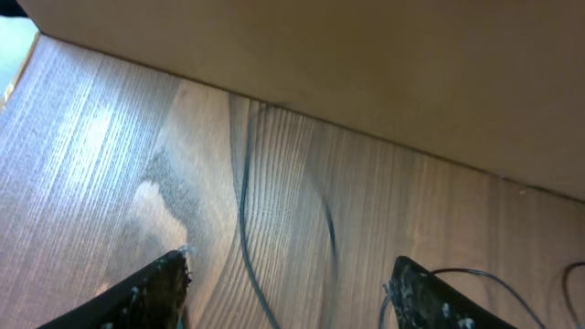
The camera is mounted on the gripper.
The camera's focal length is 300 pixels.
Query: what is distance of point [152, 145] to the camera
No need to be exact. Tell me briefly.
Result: It's about 29 cm away.
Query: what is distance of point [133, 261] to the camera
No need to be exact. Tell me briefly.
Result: It's about 26 cm away.
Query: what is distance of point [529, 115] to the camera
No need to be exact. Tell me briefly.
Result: It's about 24 cm away.
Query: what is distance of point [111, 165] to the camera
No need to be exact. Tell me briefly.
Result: It's about 28 cm away.
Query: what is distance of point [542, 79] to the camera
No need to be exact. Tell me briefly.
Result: It's about 20 cm away.
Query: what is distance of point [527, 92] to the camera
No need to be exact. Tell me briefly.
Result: It's about 22 cm away.
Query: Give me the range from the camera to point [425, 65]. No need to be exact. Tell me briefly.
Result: 22 cm or so.
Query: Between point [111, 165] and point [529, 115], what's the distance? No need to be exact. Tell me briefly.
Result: Estimated: 37 cm.
